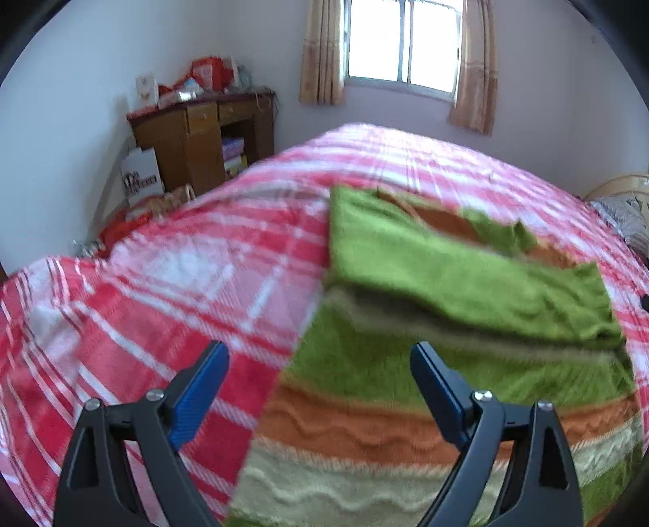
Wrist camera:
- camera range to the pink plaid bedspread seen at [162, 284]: 180 mm.
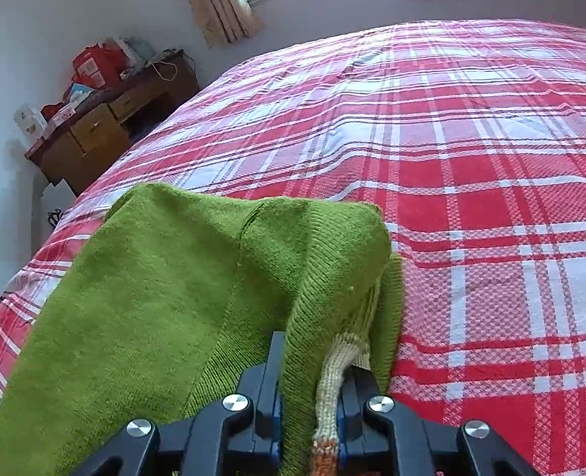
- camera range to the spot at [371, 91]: 346 mm.
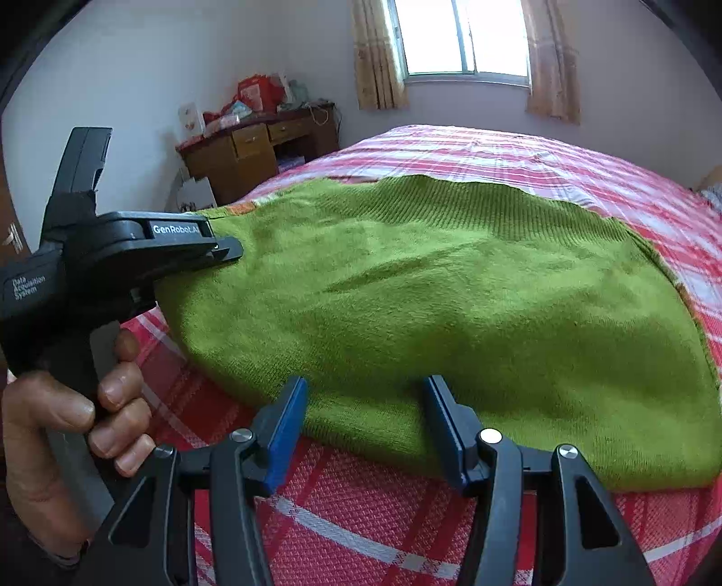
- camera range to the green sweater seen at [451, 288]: 145 mm.
